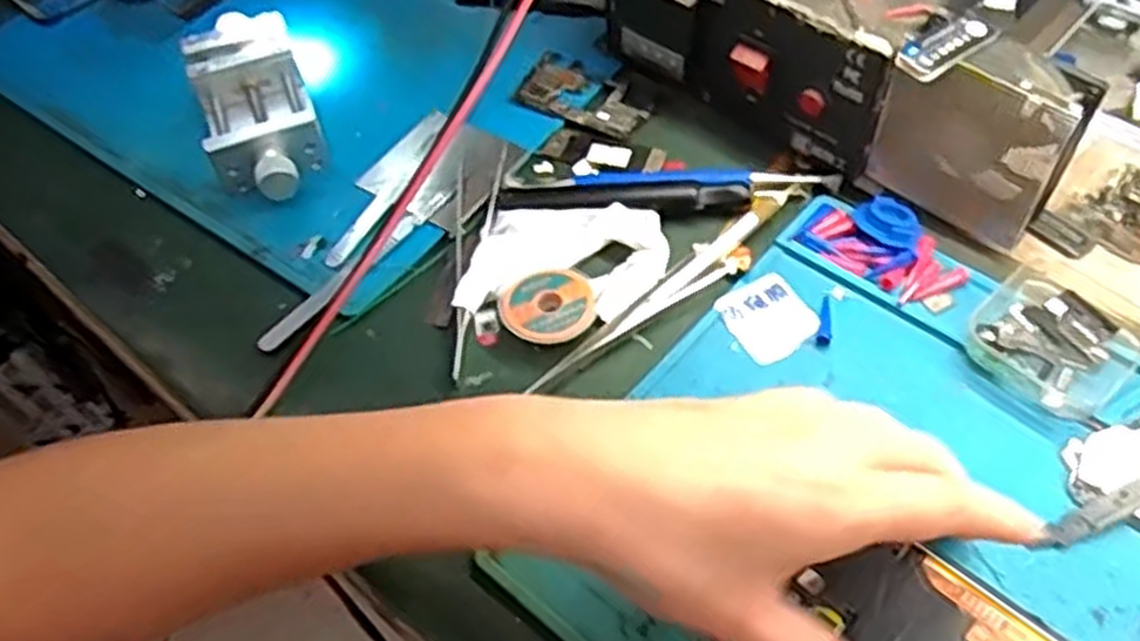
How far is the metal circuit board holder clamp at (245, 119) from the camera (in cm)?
49.5
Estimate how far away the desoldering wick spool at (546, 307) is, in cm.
42.2
